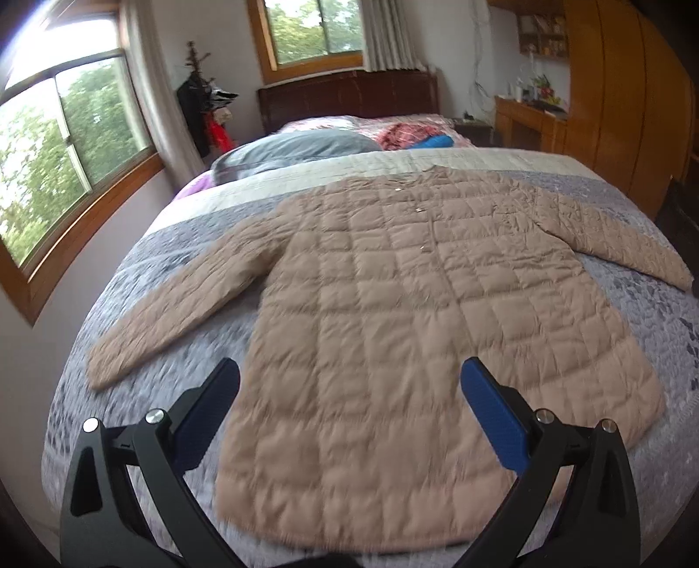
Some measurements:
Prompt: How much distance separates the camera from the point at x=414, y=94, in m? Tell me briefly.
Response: The camera sees the point at x=414, y=94 at a depth of 2.099 m.

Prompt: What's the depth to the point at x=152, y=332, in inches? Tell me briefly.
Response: Along the camera's viewing axis, the point at x=152, y=332 is 12.6 in out.

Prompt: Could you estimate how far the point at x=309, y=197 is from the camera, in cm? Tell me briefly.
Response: In this image, the depth of the point at x=309, y=197 is roughly 49.0 cm.

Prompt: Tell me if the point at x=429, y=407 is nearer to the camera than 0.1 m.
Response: No

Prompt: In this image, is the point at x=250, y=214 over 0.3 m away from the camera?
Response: Yes

